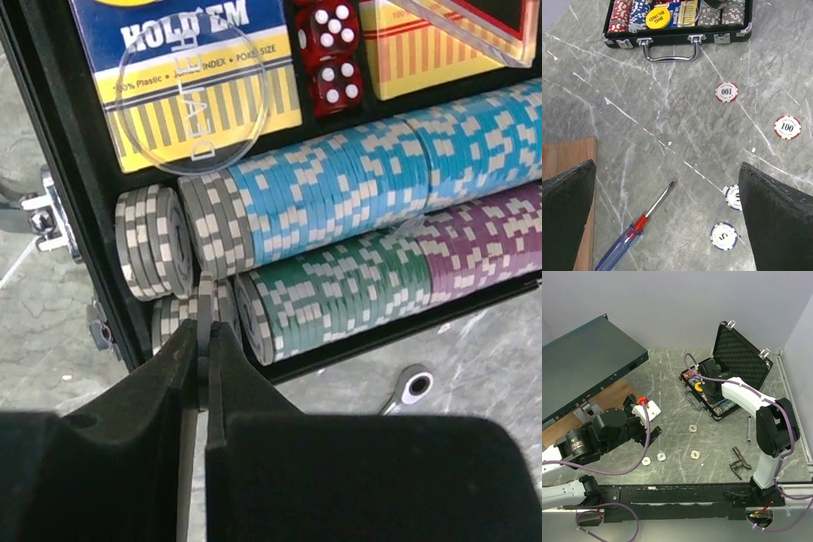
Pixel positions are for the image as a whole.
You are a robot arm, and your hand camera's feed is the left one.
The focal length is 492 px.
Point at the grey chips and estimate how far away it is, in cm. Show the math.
Position in the image: (159, 243)
Opposite edges: (147, 187), (160, 297)
Apparent size = sqrt((160 - 147)^2 + (297 - 187)^2) = 111 px
Actual size ≈ 3.8 cm
Distance from the camera = focal length * actual size / apparent size = 492 * 3.8 / 111 = 16.8 cm
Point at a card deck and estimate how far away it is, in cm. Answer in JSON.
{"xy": [110, 54], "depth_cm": 14.9}
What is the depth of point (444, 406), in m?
0.300
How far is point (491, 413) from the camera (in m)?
0.314
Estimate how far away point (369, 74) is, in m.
0.179
